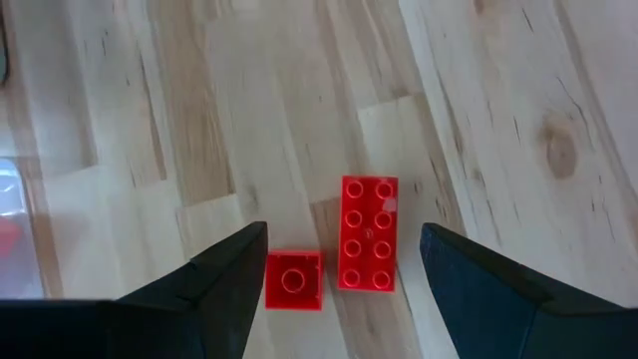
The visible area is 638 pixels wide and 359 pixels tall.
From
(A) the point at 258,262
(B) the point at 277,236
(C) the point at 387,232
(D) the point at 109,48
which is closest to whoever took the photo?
(A) the point at 258,262

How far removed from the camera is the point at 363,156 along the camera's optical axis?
20.0cm

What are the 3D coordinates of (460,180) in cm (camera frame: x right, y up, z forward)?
(8.3, 0.1, 19.3)

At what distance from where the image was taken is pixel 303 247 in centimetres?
20.1

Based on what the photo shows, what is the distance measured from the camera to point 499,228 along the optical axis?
0.189 metres

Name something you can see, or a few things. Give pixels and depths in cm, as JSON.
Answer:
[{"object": "long eight-stud red brick", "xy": [368, 232], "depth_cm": 17.7}, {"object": "small one-stud red brick", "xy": [294, 281], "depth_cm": 18.1}]

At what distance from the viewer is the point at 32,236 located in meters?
0.219

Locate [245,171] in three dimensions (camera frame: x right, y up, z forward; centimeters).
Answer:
(-4.8, 0.8, 20.8)

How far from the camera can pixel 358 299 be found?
196 mm

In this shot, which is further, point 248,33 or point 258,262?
point 248,33

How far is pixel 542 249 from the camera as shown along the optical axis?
186 millimetres

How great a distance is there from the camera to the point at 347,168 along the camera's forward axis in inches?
7.91

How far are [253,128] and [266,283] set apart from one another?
0.097 meters

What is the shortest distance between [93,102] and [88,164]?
1.70 inches

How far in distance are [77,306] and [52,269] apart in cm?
24.6

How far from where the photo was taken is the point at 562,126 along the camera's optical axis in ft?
0.620

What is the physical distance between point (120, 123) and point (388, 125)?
0.591ft

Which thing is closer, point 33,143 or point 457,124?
point 457,124
